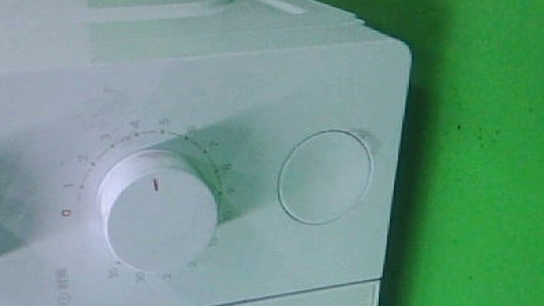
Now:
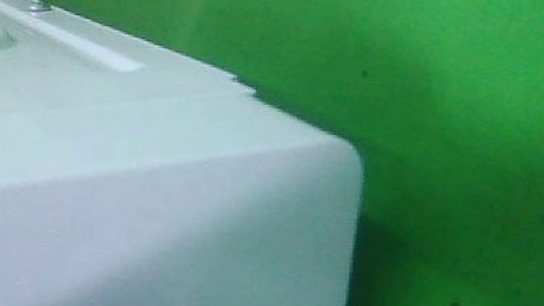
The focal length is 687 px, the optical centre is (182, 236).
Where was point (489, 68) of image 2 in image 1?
[471, 7]
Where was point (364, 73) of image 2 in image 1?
[422, 12]
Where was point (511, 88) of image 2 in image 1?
[478, 16]
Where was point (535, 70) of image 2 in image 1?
[486, 8]
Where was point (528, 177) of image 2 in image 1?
[482, 56]
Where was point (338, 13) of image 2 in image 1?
out of view
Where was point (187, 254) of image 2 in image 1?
[327, 87]
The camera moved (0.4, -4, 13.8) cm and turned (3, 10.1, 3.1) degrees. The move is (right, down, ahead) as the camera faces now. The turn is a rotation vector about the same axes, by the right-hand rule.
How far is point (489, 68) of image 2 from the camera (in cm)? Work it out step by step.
Same point in image 1: (471, 7)
Lens distortion: small
Corrected for the turn = (471, 7) rotated by (-3, -10.1, -3.1) degrees = (323, 46)
Shift in x = 323 - 489 = -166 px
Pixels from centre = 323 - 182 = 141 px
Depth = (focal length * move right - pixels from centre * move ahead) / shift = (687 * 0.4 - 141 * 13.8) / (-166) = (274.8 - 1945.8) / (-166) = -1671 / (-166) = 10.1 cm
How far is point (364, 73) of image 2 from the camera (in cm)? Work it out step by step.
Same point in image 1: (422, 12)
Lens distortion: small
Corrected for the turn = (422, 12) rotated by (-3, -10.1, -3.1) degrees = (280, 51)
Shift in x = 280 - 364 = -84 px
Pixels from centre = 280 - 182 = 98 px
Depth = (focal length * move right - pixels from centre * move ahead) / shift = (687 * 0.4 - 98 * 13.8) / (-84) = (274.8 - 1352.4) / (-84) = -1077.6 / (-84) = 12.8 cm
